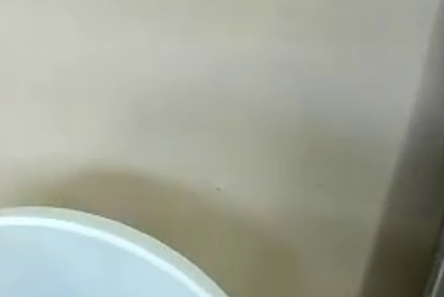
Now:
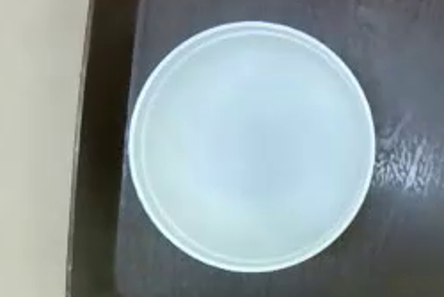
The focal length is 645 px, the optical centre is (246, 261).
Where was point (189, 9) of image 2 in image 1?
out of view
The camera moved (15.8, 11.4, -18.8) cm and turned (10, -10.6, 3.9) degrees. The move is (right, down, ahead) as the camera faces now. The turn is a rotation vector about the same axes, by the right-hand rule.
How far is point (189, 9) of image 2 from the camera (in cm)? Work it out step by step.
Match in image 1: out of view, so can't triangulate
Depth ≈ 33.0 cm
